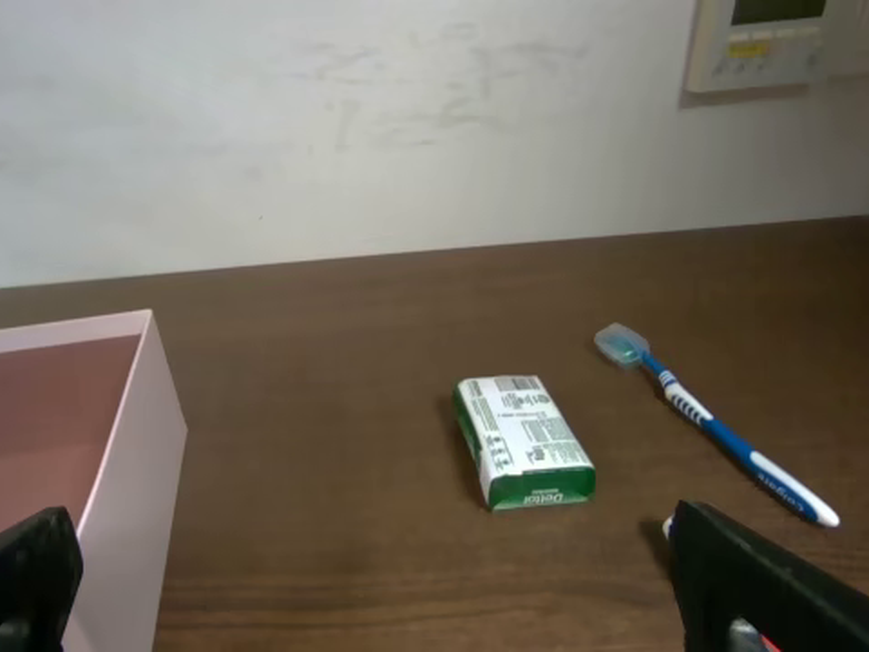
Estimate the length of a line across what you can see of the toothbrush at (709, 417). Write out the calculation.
Actual size ≈ 18.7 cm
Endpoints: (603, 329), (839, 525)
Size in pixels = √((839 − 603)² + (525 − 329)²) = 307 px
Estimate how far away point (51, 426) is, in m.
0.37
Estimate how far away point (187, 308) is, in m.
0.56
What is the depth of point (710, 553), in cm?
8.3
